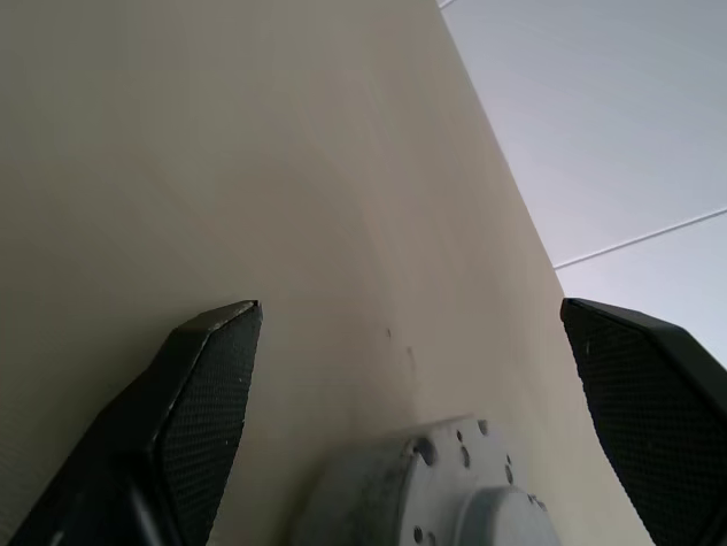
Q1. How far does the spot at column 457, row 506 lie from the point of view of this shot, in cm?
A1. 10.0 centimetres

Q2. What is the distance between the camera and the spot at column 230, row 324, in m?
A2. 0.082 metres

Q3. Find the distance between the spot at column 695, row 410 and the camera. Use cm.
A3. 6.2 centimetres

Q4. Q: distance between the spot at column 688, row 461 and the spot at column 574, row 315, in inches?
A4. 1.5 inches

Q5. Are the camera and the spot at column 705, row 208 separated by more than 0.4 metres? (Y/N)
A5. Y

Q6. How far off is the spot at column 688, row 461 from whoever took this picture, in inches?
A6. 2.5 inches

